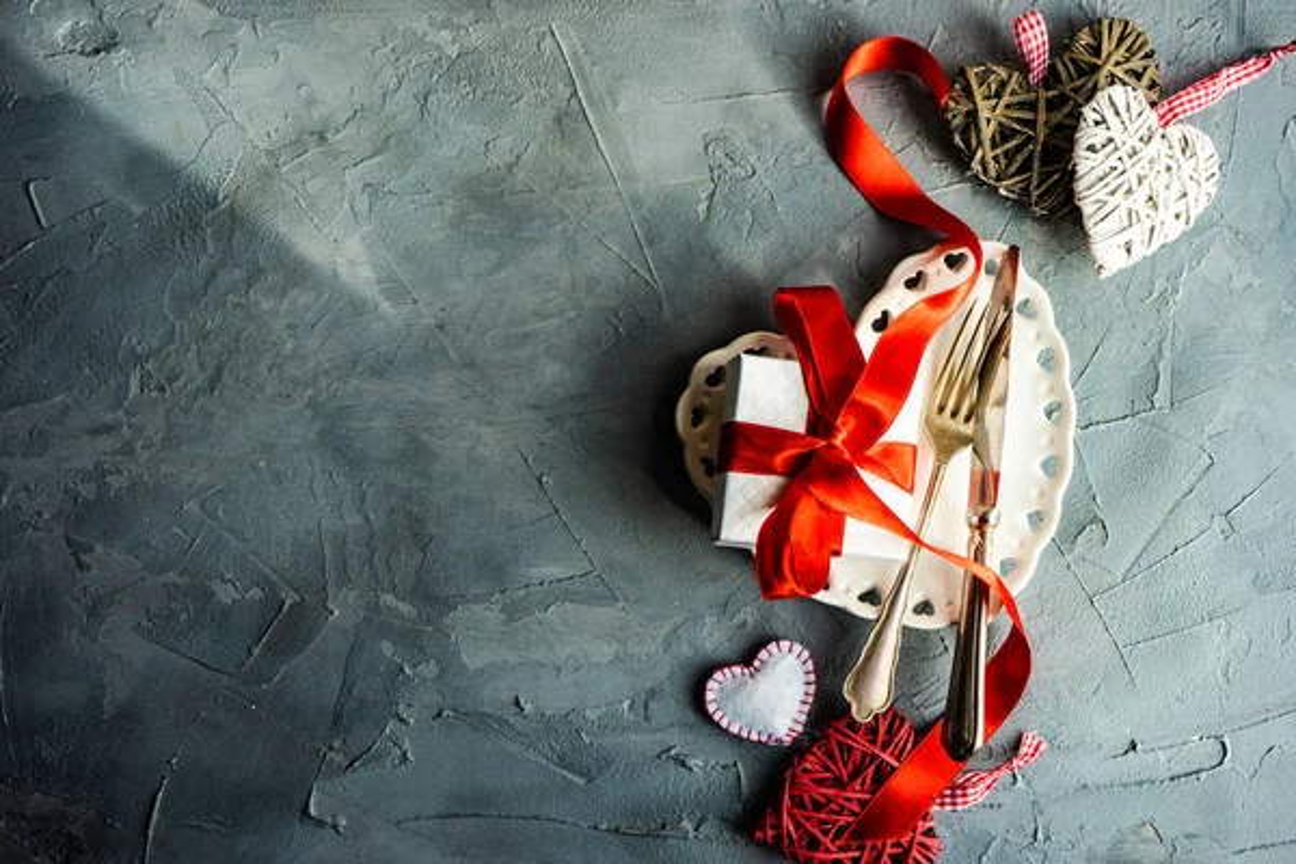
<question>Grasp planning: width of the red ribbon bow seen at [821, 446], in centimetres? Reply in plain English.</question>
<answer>To grasp the red ribbon bow seen at [821, 446], the gripper must open about 8.1 centimetres.</answer>
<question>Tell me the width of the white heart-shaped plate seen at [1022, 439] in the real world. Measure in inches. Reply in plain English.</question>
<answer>For the white heart-shaped plate seen at [1022, 439], the width is 6.6 inches.</answer>
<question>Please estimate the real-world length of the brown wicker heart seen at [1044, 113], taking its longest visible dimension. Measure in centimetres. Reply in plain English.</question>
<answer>Measured along its longest side, the brown wicker heart seen at [1044, 113] is about 9.5 centimetres.</answer>
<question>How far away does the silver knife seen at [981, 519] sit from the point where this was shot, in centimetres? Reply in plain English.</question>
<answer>The silver knife seen at [981, 519] sits 81.9 centimetres from the camera.</answer>
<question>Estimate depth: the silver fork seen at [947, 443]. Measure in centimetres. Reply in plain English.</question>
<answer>The silver fork seen at [947, 443] sits 82.3 centimetres from the camera.</answer>
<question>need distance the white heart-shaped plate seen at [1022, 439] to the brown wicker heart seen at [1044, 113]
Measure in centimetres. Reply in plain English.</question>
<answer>The vector from the white heart-shaped plate seen at [1022, 439] to the brown wicker heart seen at [1044, 113] has a length of 14.3 centimetres.</answer>
